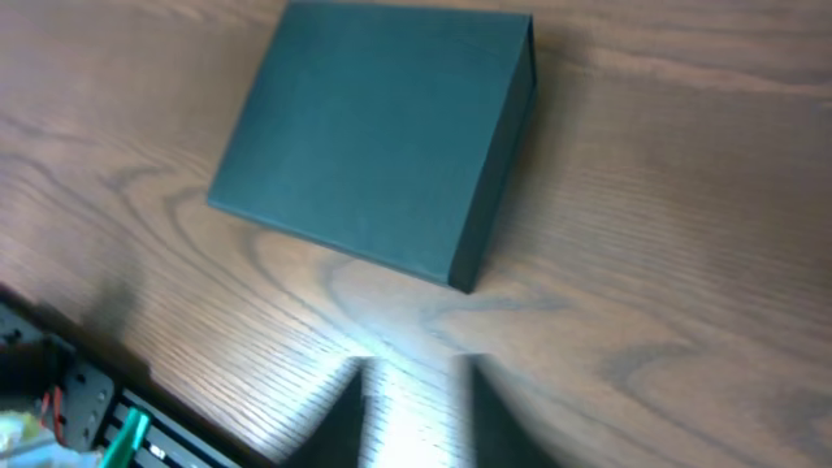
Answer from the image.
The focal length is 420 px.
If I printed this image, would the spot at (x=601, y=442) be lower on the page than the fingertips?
yes
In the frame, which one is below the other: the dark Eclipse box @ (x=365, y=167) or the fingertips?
the fingertips
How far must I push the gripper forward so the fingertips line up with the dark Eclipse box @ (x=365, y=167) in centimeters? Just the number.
20.3
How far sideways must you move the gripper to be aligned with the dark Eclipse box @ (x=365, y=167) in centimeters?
left 3.2
